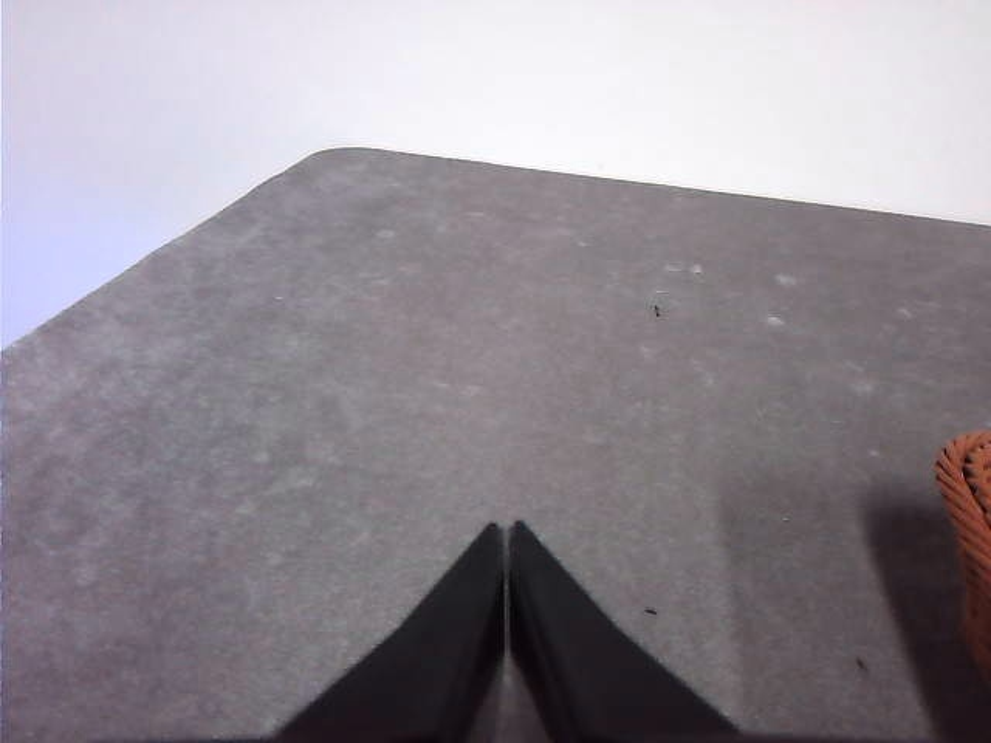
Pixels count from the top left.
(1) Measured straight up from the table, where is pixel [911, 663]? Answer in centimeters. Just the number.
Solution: 0.0
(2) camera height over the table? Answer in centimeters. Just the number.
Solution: 21.4
